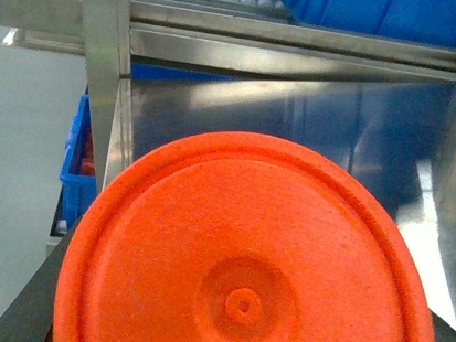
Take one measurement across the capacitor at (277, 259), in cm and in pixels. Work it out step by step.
Physical span ≈ 5.0 cm
Edges: (64, 259), (411, 259)
Apparent span = 411 - 64 = 347 px
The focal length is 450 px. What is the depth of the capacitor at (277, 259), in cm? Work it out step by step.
Distance = focal length · physical span / apparent span = 450 · 5.0 / 347 = 6.5 cm
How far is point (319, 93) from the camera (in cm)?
64.7
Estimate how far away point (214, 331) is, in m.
0.064
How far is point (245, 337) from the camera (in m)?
0.063
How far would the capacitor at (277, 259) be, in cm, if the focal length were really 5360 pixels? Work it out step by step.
Distance = focal length · physical span / apparent span = 5360 · 5.0 / 347 = 77.2 cm
